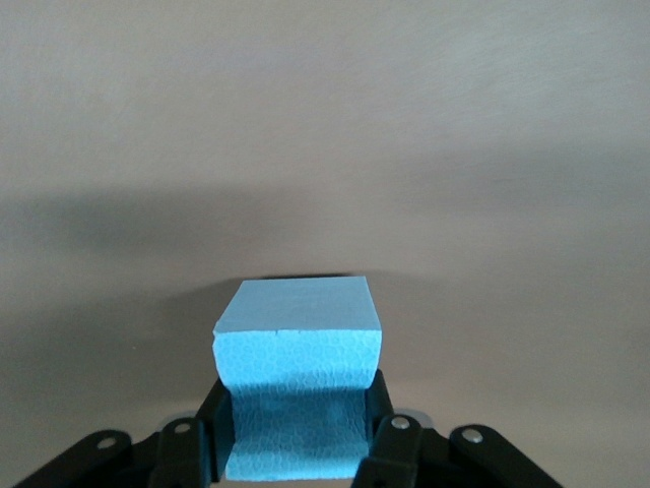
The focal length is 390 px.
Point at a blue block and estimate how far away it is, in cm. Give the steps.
Position in the image: (299, 341)
Opposite edges: (224, 382), (373, 376)
Size in pixels = √((373 - 224)² + (382 - 376)²) = 149 px
Actual size ≈ 5.3 cm
Distance = focal length × actual size / size in pixels = 390 × 5.3 / 149 = 13.9 cm
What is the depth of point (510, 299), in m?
0.208
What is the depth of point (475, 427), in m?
0.108
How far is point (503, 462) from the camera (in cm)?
9.5
